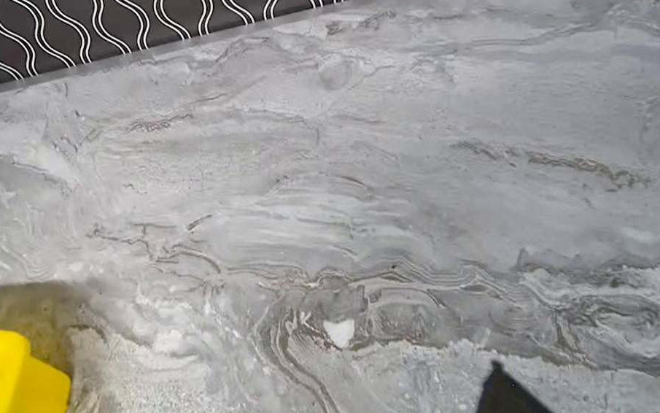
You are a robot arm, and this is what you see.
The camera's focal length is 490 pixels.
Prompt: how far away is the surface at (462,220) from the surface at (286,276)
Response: Close to 5 in.

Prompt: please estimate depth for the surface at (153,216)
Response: The depth is 17 in.

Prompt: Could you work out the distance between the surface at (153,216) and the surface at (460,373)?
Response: 11 in

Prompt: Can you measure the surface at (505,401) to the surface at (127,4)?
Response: ~22 in

